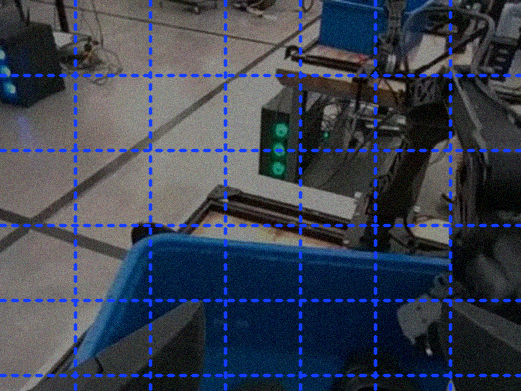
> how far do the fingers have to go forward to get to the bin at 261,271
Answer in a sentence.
In the pointing direction, the distance still to close between the jaws and the bin at 261,271 is 40.5 centimeters.
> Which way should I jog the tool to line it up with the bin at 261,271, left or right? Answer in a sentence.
Relative to the end effector, the bin at 261,271 falls on the left.
